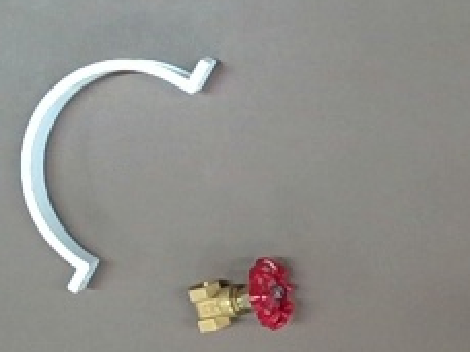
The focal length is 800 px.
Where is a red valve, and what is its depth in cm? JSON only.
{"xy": [271, 276], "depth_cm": 56.9}
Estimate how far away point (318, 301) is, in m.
0.60
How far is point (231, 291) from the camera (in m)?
0.59
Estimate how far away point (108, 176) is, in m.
0.60
